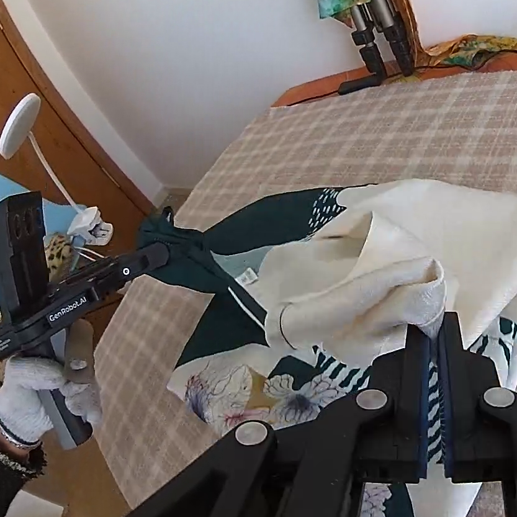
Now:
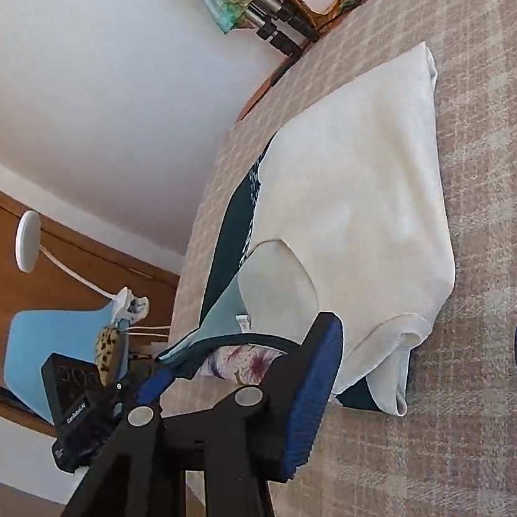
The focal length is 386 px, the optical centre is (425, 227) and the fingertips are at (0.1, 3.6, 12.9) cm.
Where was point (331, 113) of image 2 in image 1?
[442, 212]
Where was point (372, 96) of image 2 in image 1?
[497, 227]
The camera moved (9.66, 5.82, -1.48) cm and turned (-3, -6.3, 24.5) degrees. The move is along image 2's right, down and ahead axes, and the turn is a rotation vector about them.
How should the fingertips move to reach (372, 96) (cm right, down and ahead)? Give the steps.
Same point in image 1: (497, 227)
Lens distortion: small
With the camera's turn undone = (497, 227) rotated by (3, 6.3, -24.5) degrees = (530, 167)
Parallax in x = 530 - 372 = 158 px
Pixels from centre = 530 - 425 = 105 px
Depth = (focal length * move right - pixels from centre * move ahead) / parallax = (386 * 9.66 - 105 * (-1.48)) / 158 = (3728.76 - (-155.4)) / 158 = 3884.16 / 158 = 24.6 cm
Right of the camera ~ -3.6 cm
Down from the camera ~ -8.8 cm
From the fingertips = (right, down, depth) - fingertips = (-3.6, -8.8, 24.6) - (0.1, 3.6, 12.9) = (-3.7, -12.4, 11.7) cm
Between the fingers? no
